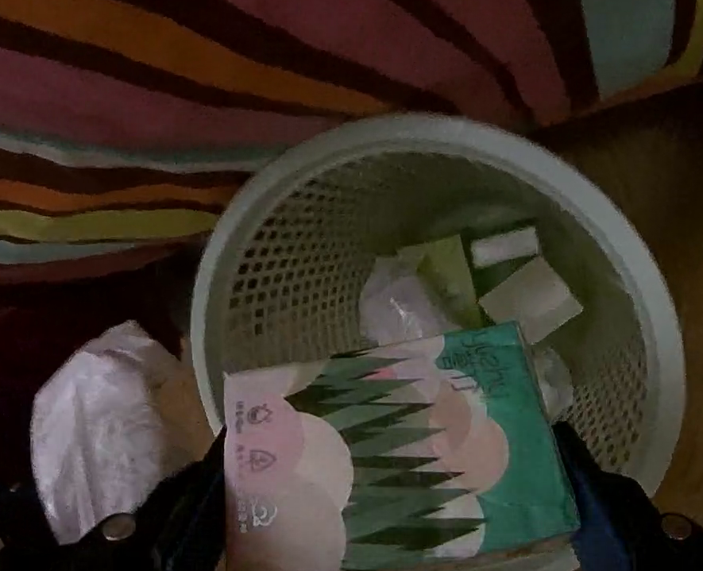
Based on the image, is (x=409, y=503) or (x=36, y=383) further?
(x=36, y=383)

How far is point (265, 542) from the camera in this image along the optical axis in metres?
0.083

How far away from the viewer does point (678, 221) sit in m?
0.329

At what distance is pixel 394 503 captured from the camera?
0.085m

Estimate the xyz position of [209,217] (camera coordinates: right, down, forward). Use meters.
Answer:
(-0.081, -0.038, 0.266)

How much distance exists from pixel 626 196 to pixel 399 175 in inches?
8.26

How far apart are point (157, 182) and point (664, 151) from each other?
1.193 ft

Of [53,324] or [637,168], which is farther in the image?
[637,168]

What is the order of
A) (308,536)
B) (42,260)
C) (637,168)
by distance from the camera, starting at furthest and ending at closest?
(637,168)
(42,260)
(308,536)

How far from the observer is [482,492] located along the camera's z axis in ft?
0.275

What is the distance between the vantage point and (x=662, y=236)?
33.6 centimetres

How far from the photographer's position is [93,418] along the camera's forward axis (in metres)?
0.138

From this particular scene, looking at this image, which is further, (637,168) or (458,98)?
(637,168)

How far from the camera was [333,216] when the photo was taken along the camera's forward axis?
297mm

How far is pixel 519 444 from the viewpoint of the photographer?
0.089 metres

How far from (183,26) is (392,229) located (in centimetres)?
28.0

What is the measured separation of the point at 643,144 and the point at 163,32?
368mm

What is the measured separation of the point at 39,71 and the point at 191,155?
0.270ft

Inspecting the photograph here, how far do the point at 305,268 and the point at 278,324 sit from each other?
41mm

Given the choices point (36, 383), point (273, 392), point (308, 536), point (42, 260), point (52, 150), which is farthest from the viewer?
point (36, 383)

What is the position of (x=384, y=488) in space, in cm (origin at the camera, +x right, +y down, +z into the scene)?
(0.6, 3.9, 8.7)

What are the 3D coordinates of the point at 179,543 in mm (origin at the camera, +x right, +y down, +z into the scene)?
(-32, 45, 74)

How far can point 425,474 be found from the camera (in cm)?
8.8
